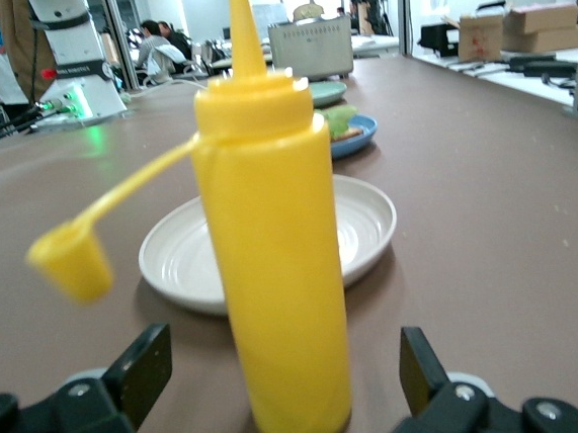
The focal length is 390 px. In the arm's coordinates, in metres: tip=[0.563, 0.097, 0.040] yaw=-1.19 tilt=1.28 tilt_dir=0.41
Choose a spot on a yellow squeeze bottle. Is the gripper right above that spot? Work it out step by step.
Yellow squeeze bottle: at (272, 251)
Spot straight below the gripper: (289, 334)
Gap right in the picture ≈ 0.003 m
Gap up in the picture ≈ -0.016 m, after correcting for the viewing angle (in raw pixels, the point is above the landing spot)
Picture right, in the arm's axes = (cos(yaw), sin(yaw)) = (cos(-1.19), sin(-1.19)) = (0.372, -0.928)
Picture up, in the arm's axes = (-sin(yaw), cos(yaw)) = (0.928, 0.372)
Move = gap right × picture right + gap up × picture up = 0.003 × (0.372, -0.928) + (-0.016) × (0.928, 0.372) = (-0.014, -0.009) m
New position = tip + move = (0.563, 0.097) + (-0.014, -0.009) = (0.549, 0.088) m
Distance to move = √((-0.014)² + (-0.009)²) = 0.017 m
Lined up (within 0.02 m)? 0.017 < 0.02, so yes
